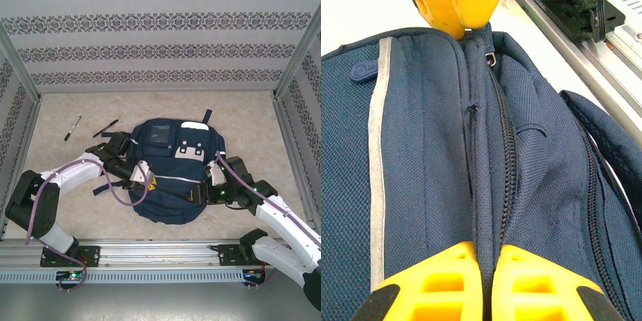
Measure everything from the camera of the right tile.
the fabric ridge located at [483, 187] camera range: 9 cm
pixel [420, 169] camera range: 12 cm
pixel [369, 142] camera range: 13 cm
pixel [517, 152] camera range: 11 cm
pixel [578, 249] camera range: 12 cm
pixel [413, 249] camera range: 11 cm
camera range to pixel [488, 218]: 8 cm
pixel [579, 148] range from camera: 13 cm
